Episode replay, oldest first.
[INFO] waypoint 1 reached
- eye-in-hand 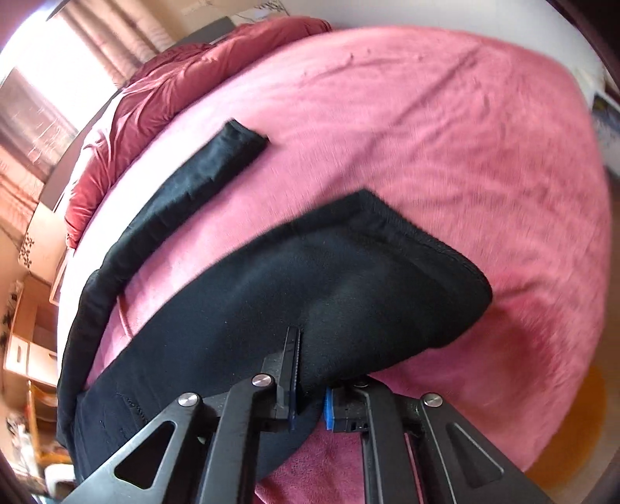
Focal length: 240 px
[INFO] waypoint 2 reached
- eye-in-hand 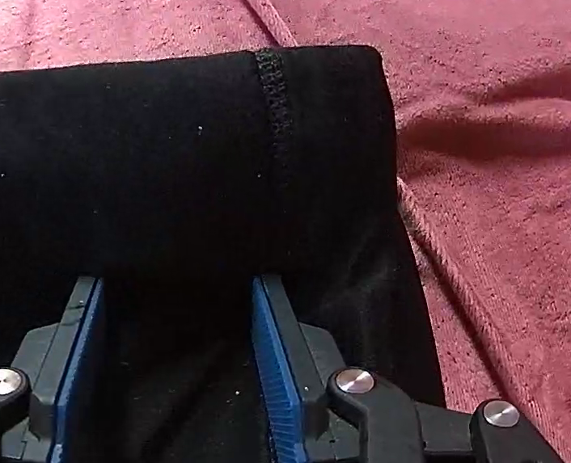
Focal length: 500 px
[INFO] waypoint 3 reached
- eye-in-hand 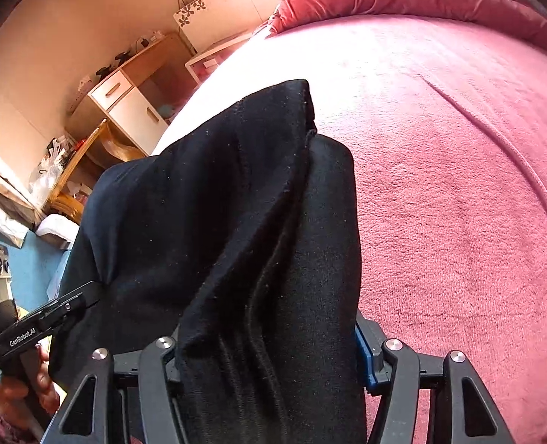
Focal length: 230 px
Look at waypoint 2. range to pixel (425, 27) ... 19.4 cm
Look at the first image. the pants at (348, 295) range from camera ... 12.0 cm
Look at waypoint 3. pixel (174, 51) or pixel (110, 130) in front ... pixel (110, 130)
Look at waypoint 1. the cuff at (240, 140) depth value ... 25.2 cm
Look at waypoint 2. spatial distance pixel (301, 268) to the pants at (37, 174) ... 6.6 cm
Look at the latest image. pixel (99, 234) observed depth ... 16.9 cm
